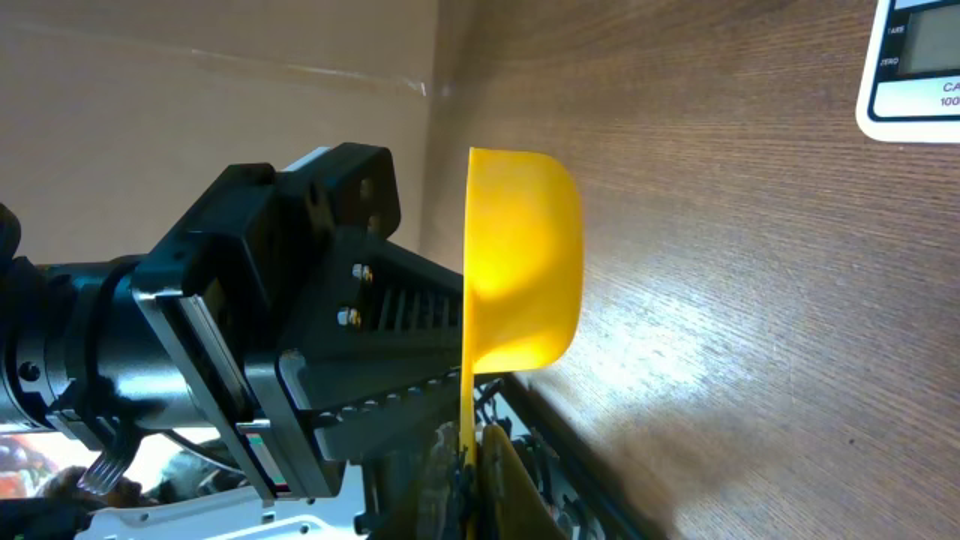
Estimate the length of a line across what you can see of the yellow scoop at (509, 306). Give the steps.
True size ≈ 2.7 cm
Edge pixels: (464, 305), (580, 308)
Size in pixels = √((580 − 464)² + (308 − 305)²) = 116 px
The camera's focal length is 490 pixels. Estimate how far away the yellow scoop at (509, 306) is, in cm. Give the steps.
Distance = focal length × true size / size in pixels = 490 × 2.7 / 116 = 11.4 cm
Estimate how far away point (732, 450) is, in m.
0.262
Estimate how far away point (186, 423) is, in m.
0.148
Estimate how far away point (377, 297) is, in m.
0.161
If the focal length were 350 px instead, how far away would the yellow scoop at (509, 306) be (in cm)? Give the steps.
Distance = focal length × true size / size in pixels = 350 × 2.7 / 116 = 8.1 cm
